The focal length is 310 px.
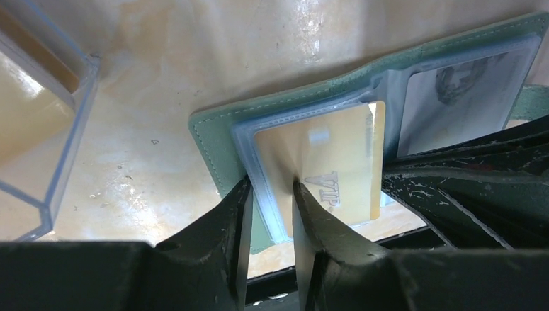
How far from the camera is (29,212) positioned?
0.133 m

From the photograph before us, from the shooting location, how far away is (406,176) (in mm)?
146

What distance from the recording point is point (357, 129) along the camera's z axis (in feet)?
0.435

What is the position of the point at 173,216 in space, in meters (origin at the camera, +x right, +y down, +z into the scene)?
(-0.053, 0.031, 0.158)

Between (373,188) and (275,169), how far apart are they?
0.180ft

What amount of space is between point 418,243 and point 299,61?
0.190 meters

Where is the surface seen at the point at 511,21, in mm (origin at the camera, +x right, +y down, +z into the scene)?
(101, -57, 129)

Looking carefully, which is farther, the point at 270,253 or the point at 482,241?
the point at 270,253

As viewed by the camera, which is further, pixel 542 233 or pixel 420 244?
pixel 420 244

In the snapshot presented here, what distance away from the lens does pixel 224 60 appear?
111mm

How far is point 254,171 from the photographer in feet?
0.460

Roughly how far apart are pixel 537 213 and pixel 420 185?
0.043 metres

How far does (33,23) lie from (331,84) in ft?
0.336

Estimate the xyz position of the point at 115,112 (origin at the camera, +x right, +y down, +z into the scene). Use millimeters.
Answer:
(-60, -16, 114)

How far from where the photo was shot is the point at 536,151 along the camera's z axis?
0.329 ft

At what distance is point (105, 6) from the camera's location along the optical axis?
9.1 centimetres

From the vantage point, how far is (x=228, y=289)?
8.0 cm

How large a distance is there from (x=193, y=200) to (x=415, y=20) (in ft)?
0.417

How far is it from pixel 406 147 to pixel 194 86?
0.108 meters

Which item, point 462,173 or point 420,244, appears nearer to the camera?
point 462,173

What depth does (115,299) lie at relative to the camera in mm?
31

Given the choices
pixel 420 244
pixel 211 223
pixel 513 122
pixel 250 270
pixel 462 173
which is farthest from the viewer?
pixel 420 244

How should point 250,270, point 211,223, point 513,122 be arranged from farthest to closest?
1. point 250,270
2. point 513,122
3. point 211,223
